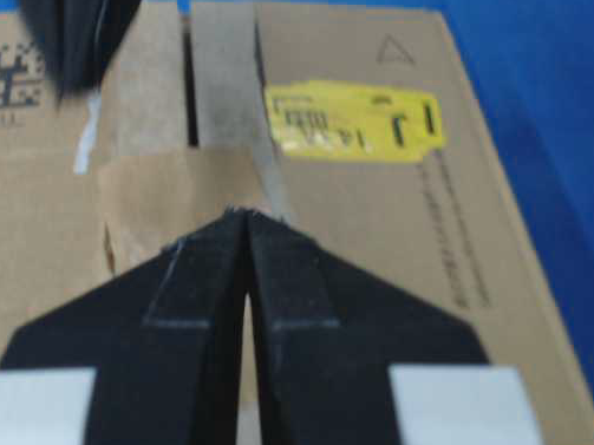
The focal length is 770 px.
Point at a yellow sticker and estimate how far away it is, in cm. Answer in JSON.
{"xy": [319, 119], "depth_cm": 25.9}
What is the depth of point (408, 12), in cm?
30.5
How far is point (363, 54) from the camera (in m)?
0.28
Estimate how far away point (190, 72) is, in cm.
27.4
